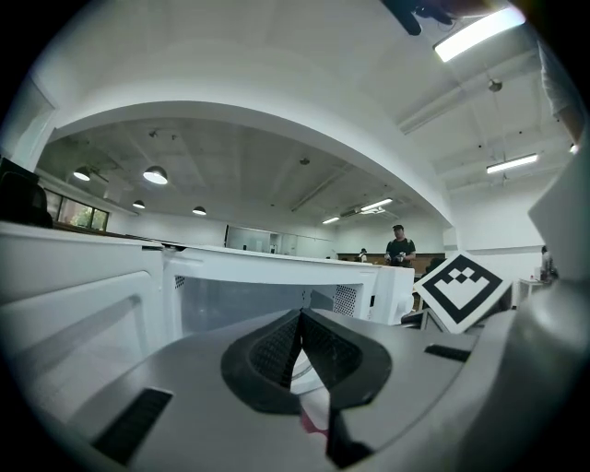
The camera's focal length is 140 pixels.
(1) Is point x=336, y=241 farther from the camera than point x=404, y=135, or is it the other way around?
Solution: Point x=336, y=241
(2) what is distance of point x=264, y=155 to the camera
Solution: 2.89 meters
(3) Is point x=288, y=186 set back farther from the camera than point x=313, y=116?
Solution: Yes
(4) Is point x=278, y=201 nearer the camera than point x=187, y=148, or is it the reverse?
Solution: Point x=187, y=148
